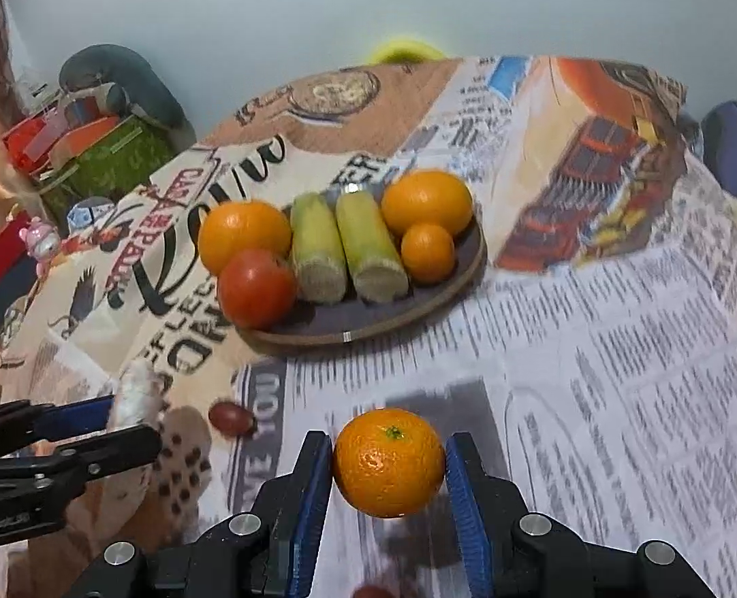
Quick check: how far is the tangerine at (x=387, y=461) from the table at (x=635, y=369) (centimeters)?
Around 16.2 centimeters, point to point.

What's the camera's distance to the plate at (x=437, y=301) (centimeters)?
Roughly 23.9 centimeters.

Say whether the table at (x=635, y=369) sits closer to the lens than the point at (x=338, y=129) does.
yes

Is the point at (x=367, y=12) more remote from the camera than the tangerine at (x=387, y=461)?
yes

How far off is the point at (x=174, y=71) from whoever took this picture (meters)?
Around 1.343 meters.

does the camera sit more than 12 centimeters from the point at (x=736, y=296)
yes

